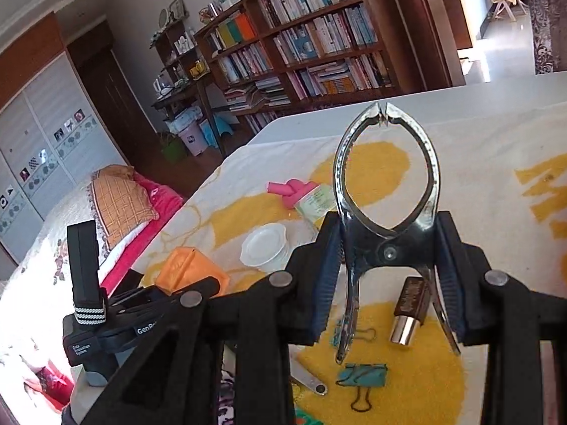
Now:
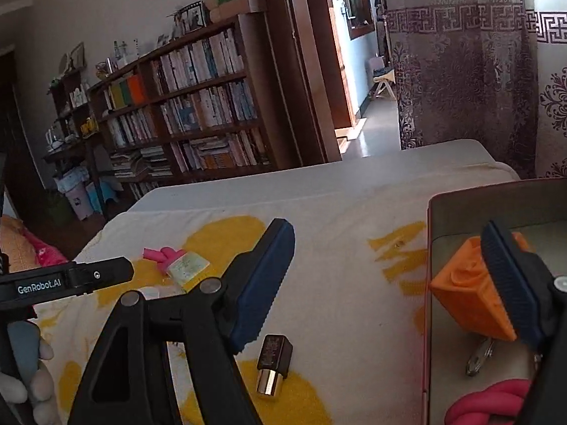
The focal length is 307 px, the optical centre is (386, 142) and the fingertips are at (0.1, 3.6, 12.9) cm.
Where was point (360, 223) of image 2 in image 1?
[507, 151]
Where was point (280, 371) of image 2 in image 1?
[418, 318]
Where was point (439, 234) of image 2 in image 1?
out of view
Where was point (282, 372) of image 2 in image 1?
[420, 319]
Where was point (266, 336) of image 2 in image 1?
[407, 277]
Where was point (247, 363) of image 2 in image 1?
[384, 306]
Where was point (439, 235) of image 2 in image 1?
out of view
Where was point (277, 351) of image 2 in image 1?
[418, 296]
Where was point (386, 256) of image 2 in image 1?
[535, 191]
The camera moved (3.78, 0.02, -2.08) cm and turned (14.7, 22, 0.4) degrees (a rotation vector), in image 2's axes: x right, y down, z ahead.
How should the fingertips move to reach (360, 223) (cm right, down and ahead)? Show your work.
Same point in image 1: (507, 151)
Lens distortion: too large to triangulate
Depth ≈ 37.3 cm
Right of the camera ≈ -3.2 cm
Down from the camera ≈ 10.1 cm
From the fingertips = (right, down, depth) − fingertips = (-3.2, 10.1, 37.3) − (0.1, 3.6, 12.9) = (-3.3, 6.5, 24.4) cm
Is that point where the fingertips would close? no
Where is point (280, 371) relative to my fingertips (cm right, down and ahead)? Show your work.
Same point in image 1: (418, 318)
Lens distortion: too large to triangulate
Depth ≈ 17.4 cm
Right of the camera ≈ -8.1 cm
Down from the camera ≈ 17.4 cm
From the fingertips = (right, down, depth) − fingertips = (-8.1, 17.4, 17.4) − (0.1, 3.6, 12.9) = (-8.2, 13.8, 4.5) cm
Is that point where the fingertips would close? no
